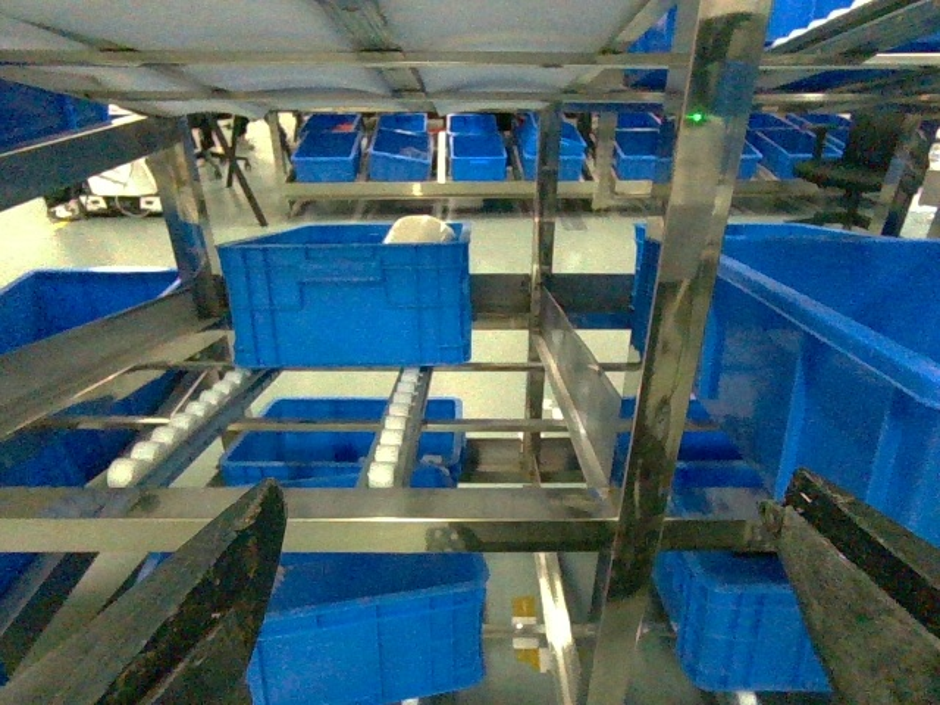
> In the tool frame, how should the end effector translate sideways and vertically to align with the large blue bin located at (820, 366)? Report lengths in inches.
Right by 8.6 inches, down by 5.3 inches
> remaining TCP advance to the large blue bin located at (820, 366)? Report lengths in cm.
26.9 centimetres
